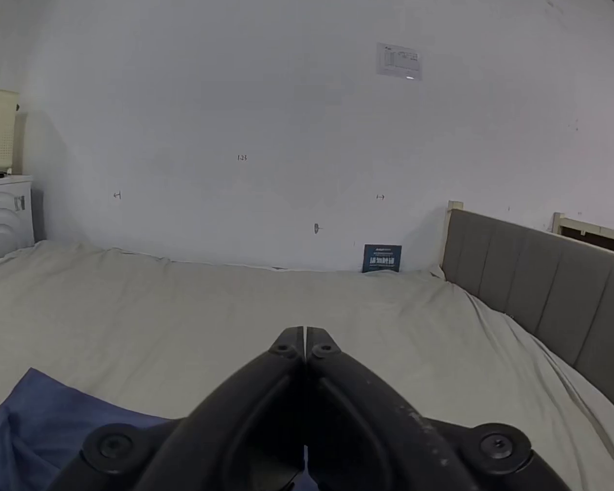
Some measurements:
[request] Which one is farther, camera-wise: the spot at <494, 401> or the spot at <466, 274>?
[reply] spot at <466, 274>
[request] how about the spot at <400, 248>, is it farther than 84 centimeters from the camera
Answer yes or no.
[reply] Yes
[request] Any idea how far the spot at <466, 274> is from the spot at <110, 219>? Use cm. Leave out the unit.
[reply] 160.9
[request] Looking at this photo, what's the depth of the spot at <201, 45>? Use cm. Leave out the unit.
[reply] 96.3
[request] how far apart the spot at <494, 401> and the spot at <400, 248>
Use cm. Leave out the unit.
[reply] 86.5
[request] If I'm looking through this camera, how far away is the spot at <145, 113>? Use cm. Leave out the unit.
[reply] 103.7
